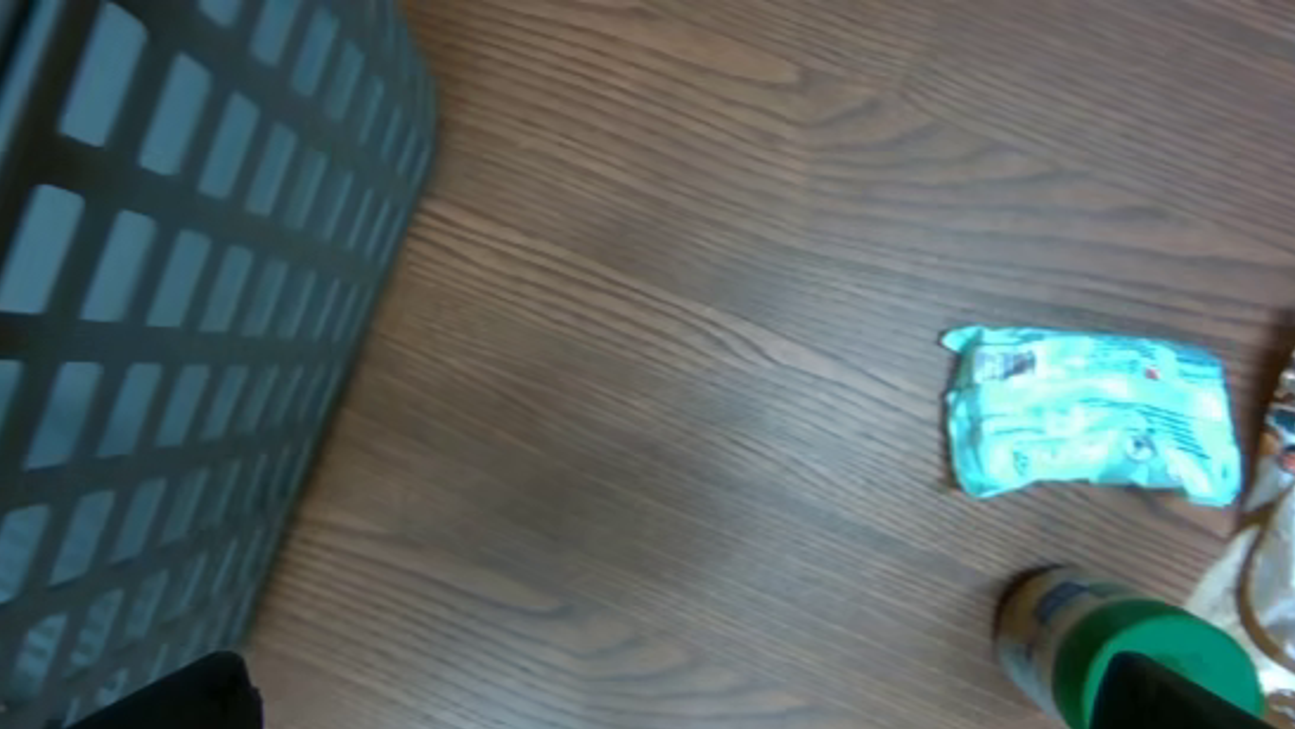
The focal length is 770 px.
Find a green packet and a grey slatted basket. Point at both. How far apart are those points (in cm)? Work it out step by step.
Green packet: at (1078, 405), depth ≈ 33.9 cm
Grey slatted basket: at (131, 294), depth ≈ 17.9 cm
Gap across the image ≈ 31.5 cm
Depth gap = 33.9 - 17.9 = 16.0 cm
Straight-line distance = √(gap across the image² + depth gap²) = √(31.5² + 16.0²) = 35.3 cm
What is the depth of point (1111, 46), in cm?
35.9
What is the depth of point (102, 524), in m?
0.206
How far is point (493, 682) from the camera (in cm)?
39.2
